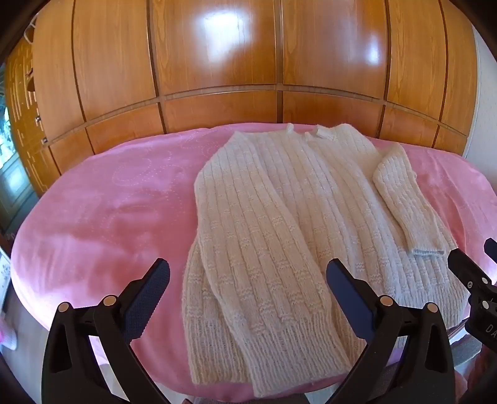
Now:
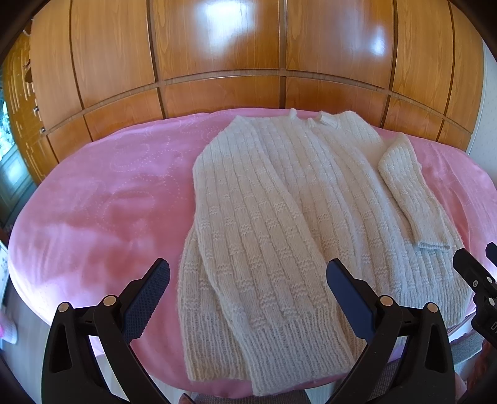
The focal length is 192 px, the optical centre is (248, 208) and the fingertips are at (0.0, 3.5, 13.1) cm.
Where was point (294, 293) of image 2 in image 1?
[291, 300]
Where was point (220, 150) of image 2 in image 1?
[220, 166]
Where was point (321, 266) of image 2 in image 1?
[317, 275]
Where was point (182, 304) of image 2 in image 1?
[186, 312]
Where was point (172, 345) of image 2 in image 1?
[177, 350]
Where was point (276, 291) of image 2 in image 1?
[274, 299]
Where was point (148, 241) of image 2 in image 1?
[152, 253]
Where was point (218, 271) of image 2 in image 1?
[219, 281]
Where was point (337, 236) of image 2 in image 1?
[332, 246]
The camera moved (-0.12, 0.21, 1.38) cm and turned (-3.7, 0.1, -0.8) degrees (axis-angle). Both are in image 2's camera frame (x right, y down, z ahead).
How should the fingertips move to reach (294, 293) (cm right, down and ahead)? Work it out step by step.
In image 1: (291, 300)
Lens distortion: too large to triangulate
Depth ≈ 15.1 cm
Right of the camera ≈ 4.0 cm
Down from the camera ≈ 7.3 cm
Offset = (right, down, depth) − fingertips = (4.0, 7.3, 15.1) − (0.0, 3.5, 13.1) = (4.0, 3.8, 2.0) cm
Would the fingertips close on that exact spot? no
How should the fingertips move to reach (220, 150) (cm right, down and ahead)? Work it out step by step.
In image 1: (220, 166)
Lens distortion: small
Corrected for the turn = (220, 166) rotated by (3.7, -0.1, 0.8) degrees = (220, 152)
Disparity in y = 152 − 150 = 2 px, too small to triangulate
Depth ≈ 31.9 cm
Right of the camera ≈ -5.0 cm
Down from the camera ≈ -10.0 cm
Offset = (right, down, depth) − fingertips = (-5.0, -10.0, 31.9) − (0.0, 3.5, 13.1) = (-5.0, -13.5, 18.8) cm
Would the fingertips close on that exact spot? no
